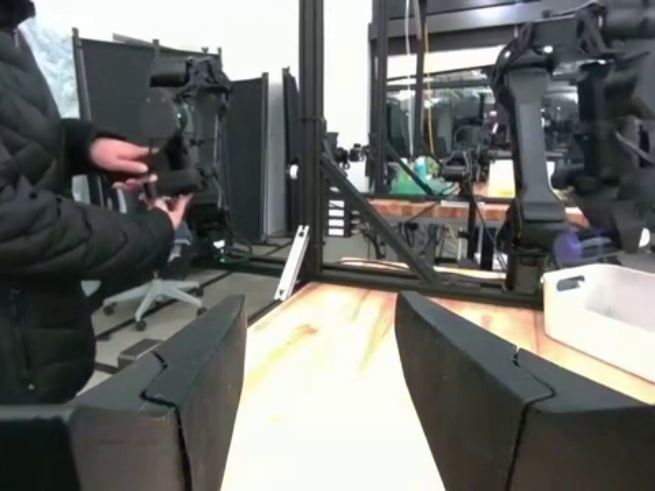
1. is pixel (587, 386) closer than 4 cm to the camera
No.
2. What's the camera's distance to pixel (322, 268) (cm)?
Pixel (322, 268) is at a depth of 88.1 cm.
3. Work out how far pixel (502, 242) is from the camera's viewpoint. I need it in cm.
The depth of pixel (502, 242) is 73.3 cm.
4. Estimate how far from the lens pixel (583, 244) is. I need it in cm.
From where the picture was taken, pixel (583, 244) is about 63.2 cm away.
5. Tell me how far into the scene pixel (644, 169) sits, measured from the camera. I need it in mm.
From where the picture was taken, pixel (644, 169) is about 503 mm away.
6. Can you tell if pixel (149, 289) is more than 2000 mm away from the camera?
Yes.
